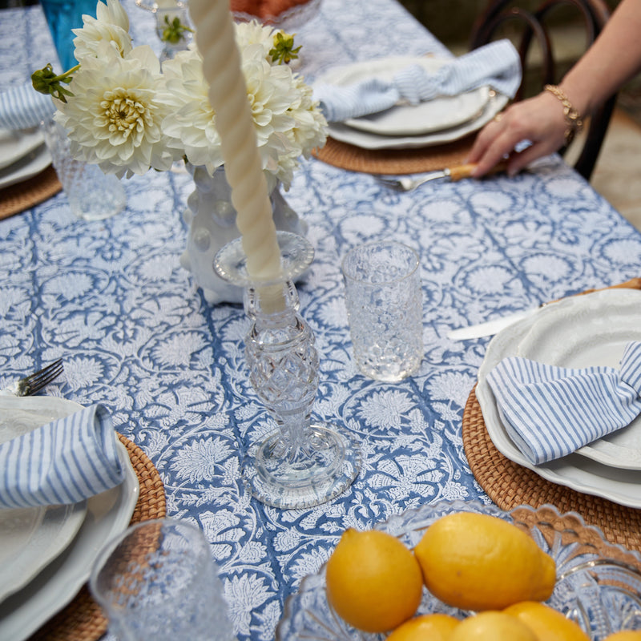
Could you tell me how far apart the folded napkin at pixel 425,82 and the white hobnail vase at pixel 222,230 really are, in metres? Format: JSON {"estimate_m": 0.44}
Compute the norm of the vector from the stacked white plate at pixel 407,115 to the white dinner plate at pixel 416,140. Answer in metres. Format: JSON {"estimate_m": 0.08}
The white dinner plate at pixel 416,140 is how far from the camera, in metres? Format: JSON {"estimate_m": 1.28}
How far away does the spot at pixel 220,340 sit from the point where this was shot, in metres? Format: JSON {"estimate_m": 1.08}
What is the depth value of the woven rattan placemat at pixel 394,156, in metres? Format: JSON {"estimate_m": 1.31}
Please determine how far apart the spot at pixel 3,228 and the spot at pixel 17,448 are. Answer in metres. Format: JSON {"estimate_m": 0.46}
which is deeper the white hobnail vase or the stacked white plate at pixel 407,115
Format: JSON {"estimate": "stacked white plate"}
